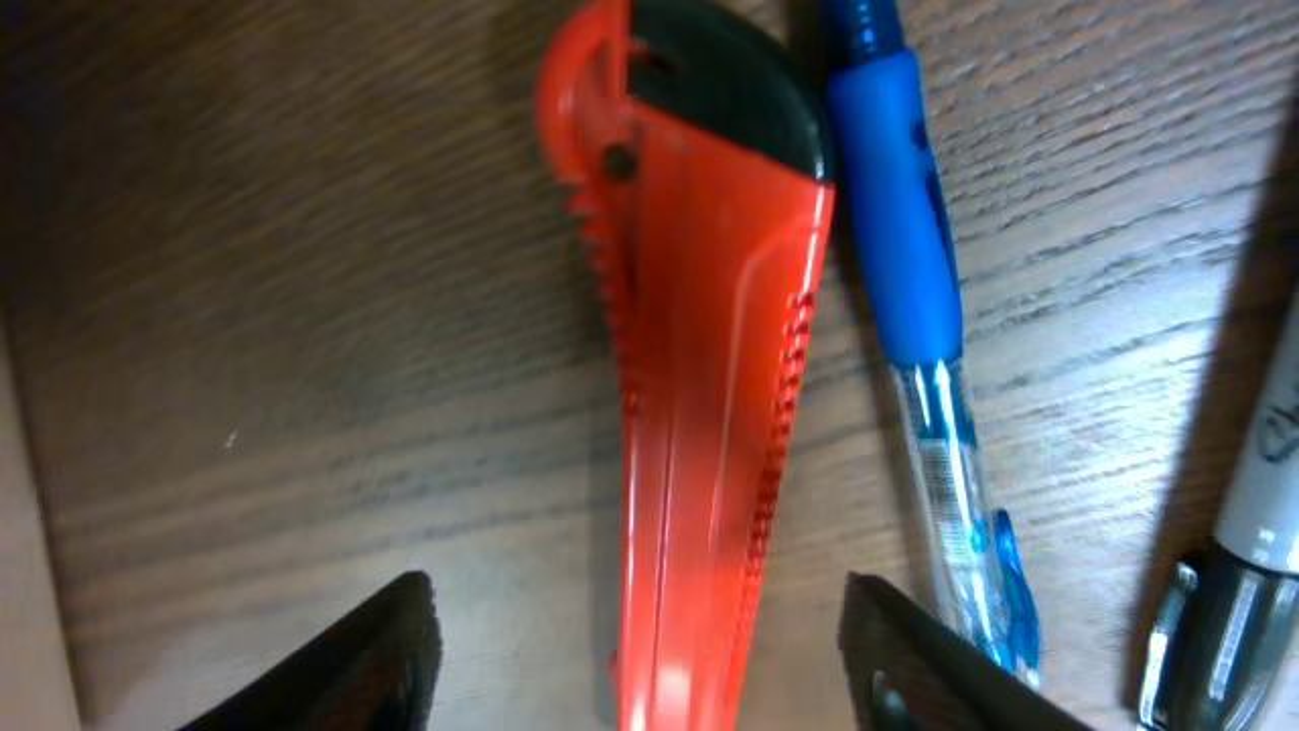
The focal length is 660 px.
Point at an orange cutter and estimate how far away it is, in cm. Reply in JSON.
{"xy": [678, 108], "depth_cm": 7.8}
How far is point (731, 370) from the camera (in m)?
0.091
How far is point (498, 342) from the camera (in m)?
0.114
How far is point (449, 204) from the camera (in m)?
0.105
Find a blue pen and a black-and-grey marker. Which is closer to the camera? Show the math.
Blue pen: at (877, 104), depth: about 8.2 cm
Black-and-grey marker: at (1224, 626), depth: about 10.5 cm
Depths: 8.2 < 10.5
Closer: blue pen
